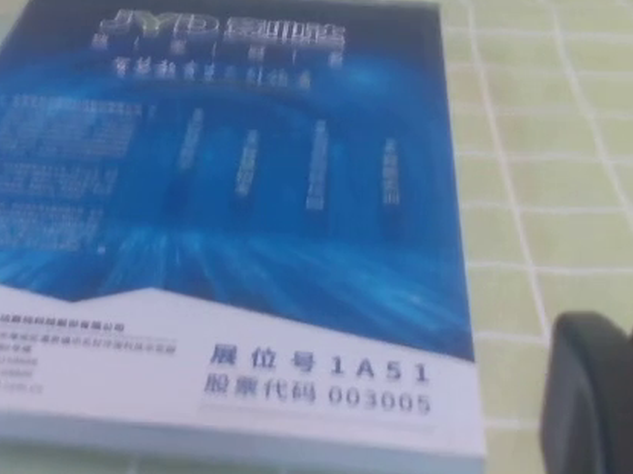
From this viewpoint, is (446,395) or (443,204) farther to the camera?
(443,204)

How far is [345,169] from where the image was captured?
37.1 cm

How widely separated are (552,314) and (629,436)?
0.280 m

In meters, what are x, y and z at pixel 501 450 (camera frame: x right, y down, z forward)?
(0.060, 0.070, 0.308)

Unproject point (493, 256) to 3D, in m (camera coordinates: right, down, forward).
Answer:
(0.072, 0.008, 0.382)

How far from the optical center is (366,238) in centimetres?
33.9

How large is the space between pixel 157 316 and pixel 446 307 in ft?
0.317

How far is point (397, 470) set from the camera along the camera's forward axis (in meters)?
0.277

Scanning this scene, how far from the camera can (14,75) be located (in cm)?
41.1

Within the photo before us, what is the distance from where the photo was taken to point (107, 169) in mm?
361

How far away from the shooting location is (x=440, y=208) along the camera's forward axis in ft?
1.165

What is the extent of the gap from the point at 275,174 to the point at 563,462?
0.854 feet

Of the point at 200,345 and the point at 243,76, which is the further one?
the point at 243,76

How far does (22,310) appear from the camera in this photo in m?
0.301

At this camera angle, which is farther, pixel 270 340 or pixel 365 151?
pixel 365 151

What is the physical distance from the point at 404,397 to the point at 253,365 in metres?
0.048

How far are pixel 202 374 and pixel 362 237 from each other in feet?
0.283

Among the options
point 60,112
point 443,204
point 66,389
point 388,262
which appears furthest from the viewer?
point 60,112

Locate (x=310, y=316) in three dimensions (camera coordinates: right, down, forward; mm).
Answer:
(-2, 26, 308)

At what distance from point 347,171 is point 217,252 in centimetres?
7.1

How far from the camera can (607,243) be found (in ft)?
1.289

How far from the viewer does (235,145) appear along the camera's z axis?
0.379m

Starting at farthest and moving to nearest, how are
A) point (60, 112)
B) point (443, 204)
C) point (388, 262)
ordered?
point (60, 112) > point (443, 204) > point (388, 262)
